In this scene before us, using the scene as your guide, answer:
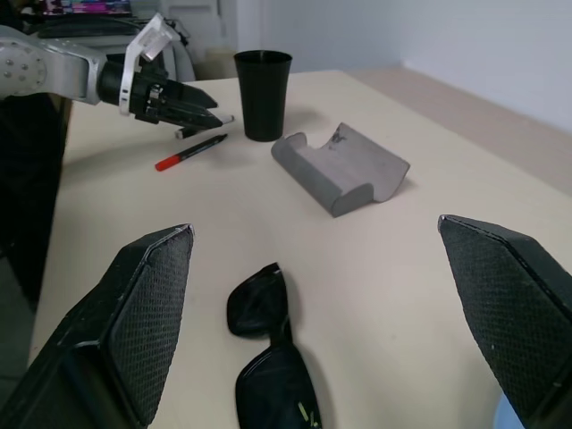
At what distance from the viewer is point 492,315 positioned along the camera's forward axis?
77mm

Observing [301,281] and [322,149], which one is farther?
[322,149]

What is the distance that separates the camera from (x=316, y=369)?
0.815 ft

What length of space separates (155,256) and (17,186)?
88.4 centimetres

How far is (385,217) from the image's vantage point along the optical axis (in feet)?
1.280

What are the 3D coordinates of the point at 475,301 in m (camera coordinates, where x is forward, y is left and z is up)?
(0.083, -0.046, -0.021)

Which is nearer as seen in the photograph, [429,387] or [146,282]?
[146,282]

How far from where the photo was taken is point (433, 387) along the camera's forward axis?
9.41 inches

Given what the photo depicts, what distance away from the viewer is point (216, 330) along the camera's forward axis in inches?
10.72

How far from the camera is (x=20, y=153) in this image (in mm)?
736

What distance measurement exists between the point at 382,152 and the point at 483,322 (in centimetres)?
40.5

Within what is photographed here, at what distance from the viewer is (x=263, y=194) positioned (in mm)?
424

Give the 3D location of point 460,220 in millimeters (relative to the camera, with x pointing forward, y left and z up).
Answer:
(92, -47, -2)

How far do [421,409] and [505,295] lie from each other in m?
0.196

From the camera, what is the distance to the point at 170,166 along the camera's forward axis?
0.468m

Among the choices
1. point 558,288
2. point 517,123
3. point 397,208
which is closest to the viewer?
point 558,288

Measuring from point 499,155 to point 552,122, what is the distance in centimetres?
18.6

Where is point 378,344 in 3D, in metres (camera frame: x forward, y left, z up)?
(0.264, -0.072, -0.099)

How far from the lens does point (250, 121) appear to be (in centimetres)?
50.7

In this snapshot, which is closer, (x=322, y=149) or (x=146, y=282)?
(x=146, y=282)

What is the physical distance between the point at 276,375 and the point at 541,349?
0.197 m

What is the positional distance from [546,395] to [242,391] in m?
0.202

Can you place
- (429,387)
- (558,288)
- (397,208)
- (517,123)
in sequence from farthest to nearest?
(517,123) > (397,208) > (429,387) > (558,288)
